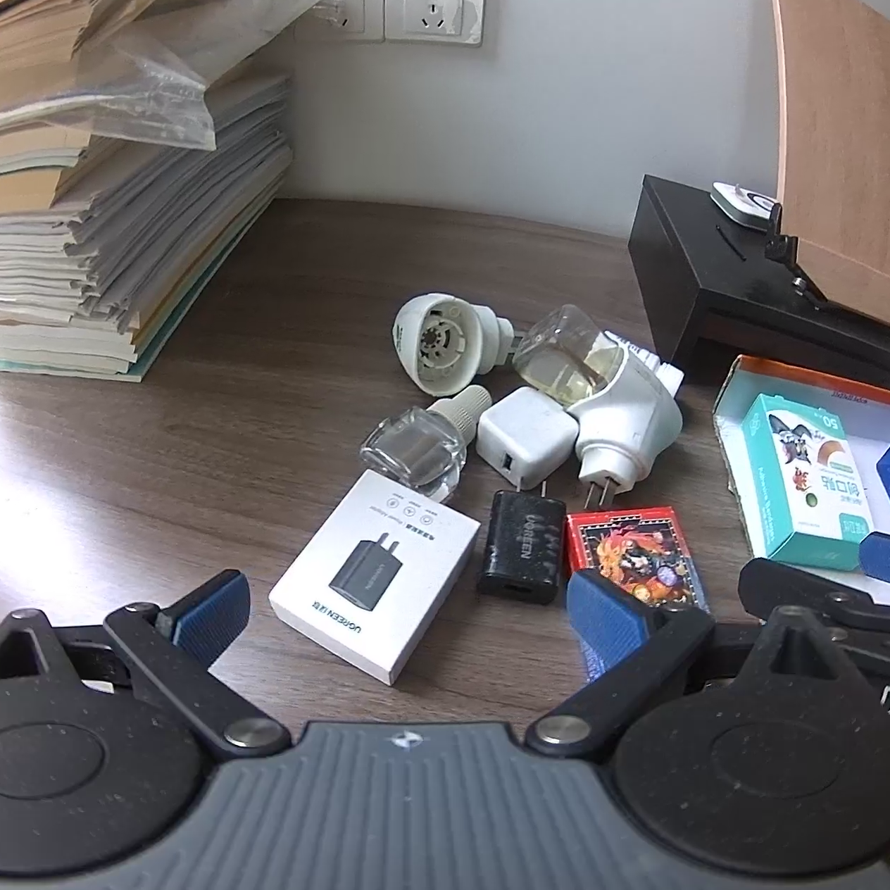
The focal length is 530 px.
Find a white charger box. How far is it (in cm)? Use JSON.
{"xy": [374, 574], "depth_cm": 20.7}
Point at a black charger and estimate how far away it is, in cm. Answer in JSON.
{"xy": [519, 549], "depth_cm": 22.1}
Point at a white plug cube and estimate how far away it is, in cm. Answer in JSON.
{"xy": [526, 436], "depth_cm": 25.2}
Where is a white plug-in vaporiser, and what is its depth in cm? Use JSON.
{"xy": [621, 419], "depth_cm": 24.1}
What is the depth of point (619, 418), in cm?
24.2
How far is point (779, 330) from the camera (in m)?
0.27
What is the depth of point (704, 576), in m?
0.23
